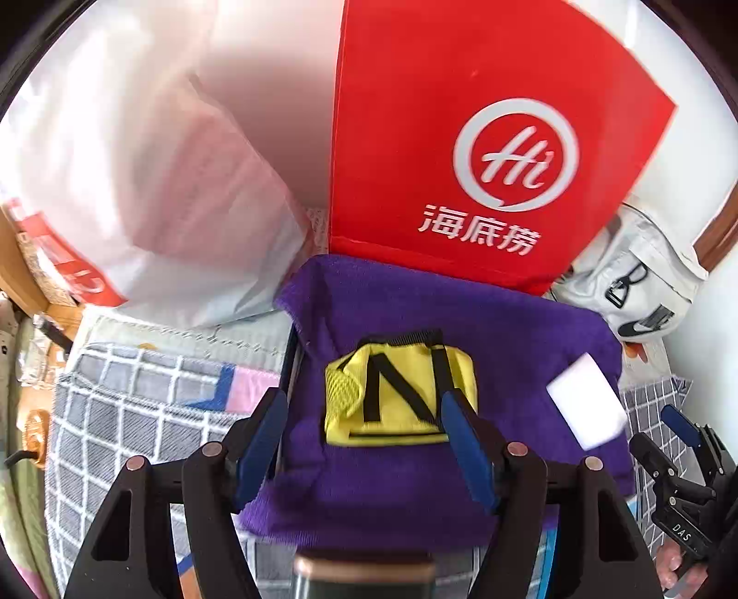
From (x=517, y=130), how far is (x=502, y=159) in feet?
0.074

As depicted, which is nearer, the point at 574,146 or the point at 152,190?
the point at 152,190

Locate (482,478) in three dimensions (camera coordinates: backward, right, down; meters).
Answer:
(-0.069, 0.035, 0.047)

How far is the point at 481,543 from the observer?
0.137 meters

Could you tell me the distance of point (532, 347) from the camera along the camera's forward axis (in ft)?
0.812

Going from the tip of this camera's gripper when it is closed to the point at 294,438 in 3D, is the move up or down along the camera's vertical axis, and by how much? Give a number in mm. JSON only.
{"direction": "down", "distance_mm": 43}

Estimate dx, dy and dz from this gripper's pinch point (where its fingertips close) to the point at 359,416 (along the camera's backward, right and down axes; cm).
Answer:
(-4.4, -0.3, 2.7)

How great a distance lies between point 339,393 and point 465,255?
0.144 meters

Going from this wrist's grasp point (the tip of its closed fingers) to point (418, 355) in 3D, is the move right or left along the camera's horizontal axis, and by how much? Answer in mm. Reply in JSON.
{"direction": "right", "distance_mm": 38}

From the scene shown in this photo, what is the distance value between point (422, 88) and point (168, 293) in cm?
18.4

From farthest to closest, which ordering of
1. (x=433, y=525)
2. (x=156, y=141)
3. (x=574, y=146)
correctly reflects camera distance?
(x=433, y=525), (x=574, y=146), (x=156, y=141)

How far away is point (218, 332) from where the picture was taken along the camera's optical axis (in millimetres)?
215

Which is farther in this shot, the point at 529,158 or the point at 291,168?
the point at 291,168

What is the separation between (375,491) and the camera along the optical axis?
0.172m

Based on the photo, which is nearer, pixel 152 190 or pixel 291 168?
pixel 152 190

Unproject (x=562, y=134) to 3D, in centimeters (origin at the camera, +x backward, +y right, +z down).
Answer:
(-11.0, 11.7, -11.0)

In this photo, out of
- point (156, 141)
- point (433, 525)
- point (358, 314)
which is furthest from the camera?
point (358, 314)

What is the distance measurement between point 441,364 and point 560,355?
161 mm

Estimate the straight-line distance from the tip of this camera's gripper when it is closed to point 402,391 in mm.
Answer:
63

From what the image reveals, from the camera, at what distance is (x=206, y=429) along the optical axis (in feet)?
0.583

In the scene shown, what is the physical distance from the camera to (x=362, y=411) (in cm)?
17.7

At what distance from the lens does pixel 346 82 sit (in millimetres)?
109

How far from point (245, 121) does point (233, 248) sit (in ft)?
0.510

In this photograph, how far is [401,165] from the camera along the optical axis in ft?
0.502

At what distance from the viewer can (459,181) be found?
15.7 cm

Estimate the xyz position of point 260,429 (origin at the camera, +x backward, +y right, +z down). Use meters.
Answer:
(-0.084, -0.034, 0.036)

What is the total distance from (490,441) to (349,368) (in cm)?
12.0
